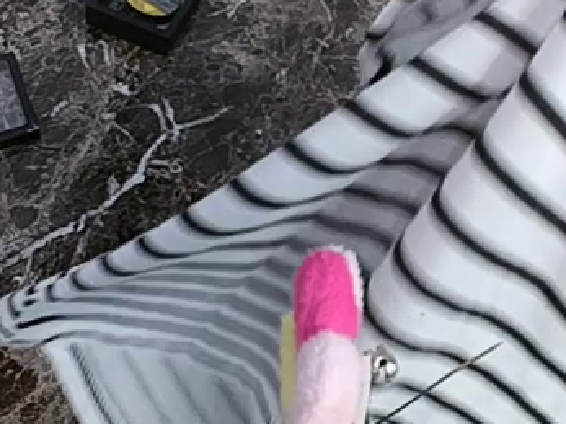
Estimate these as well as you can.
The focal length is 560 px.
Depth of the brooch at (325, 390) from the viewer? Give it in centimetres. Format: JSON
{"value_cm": 7.4}
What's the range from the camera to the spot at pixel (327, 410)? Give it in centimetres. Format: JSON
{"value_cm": 7.2}
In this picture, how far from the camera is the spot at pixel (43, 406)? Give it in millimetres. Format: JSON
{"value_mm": 271}
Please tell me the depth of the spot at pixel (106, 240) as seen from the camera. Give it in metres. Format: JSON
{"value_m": 0.322}
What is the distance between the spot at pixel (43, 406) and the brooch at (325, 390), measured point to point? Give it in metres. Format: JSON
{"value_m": 0.252}
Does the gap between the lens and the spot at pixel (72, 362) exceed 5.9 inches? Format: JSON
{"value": true}
